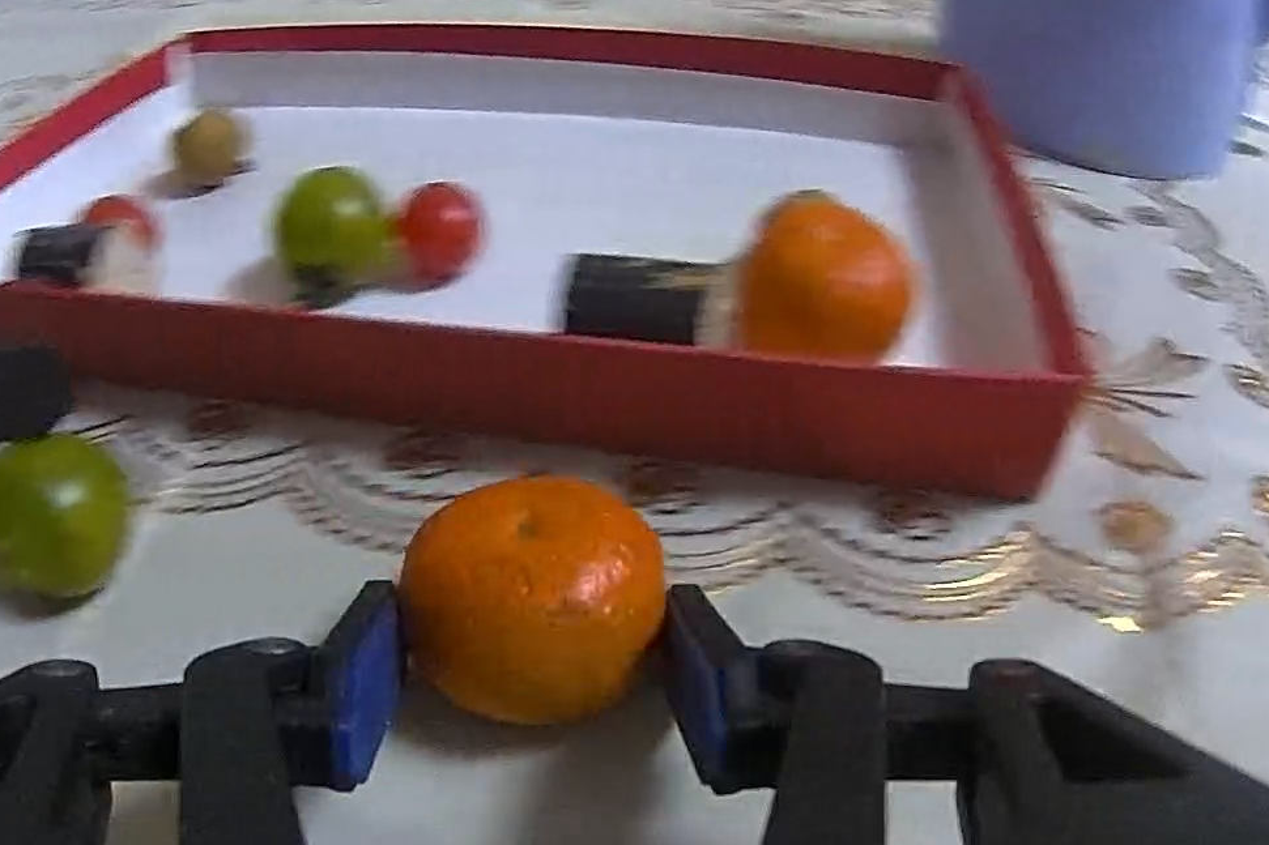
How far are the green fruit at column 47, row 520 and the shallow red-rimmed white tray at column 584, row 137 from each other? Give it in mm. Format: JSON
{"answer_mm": 237}
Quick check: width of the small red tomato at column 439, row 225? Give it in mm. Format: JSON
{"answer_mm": 23}
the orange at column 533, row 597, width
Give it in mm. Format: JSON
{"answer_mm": 37}
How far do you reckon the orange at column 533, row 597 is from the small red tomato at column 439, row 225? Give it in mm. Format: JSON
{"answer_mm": 154}
